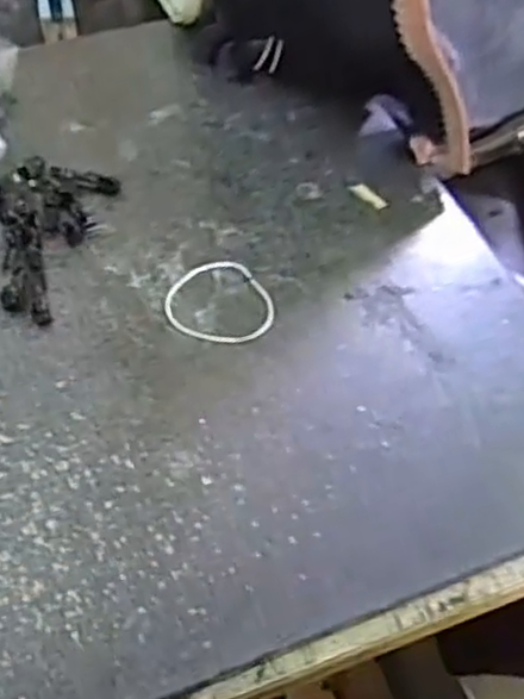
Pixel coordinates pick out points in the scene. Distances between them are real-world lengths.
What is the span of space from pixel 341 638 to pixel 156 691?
0.092 metres

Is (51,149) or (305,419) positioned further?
(51,149)

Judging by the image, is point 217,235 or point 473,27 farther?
point 473,27

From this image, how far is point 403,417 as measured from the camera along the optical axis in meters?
0.413

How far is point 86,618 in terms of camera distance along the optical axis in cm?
31.9

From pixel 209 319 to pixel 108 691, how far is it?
195mm

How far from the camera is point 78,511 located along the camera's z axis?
34.7cm

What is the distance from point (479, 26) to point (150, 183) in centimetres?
22.6

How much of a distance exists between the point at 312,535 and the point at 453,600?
0.076 m

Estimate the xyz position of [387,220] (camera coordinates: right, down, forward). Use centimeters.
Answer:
(6.9, -7.1, 49.5)

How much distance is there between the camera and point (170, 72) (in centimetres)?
54.3

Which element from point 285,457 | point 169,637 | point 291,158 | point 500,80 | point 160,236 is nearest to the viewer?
point 169,637

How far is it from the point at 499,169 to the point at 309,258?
17.2cm

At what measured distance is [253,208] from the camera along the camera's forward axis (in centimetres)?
48.0

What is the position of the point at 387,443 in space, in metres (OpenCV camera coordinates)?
(0.059, 0.047, 0.403)

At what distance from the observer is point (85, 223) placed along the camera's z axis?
44.5cm

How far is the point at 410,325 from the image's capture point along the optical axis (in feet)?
1.474

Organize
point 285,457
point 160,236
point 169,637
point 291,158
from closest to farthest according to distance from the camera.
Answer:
point 169,637 → point 285,457 → point 160,236 → point 291,158

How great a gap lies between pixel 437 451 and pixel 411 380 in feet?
0.132

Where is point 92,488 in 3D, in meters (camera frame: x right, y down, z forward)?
(-0.076, 0.063, 0.355)

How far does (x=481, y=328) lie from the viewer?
0.457 meters

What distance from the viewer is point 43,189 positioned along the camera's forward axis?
44.9 cm

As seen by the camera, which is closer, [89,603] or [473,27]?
[89,603]
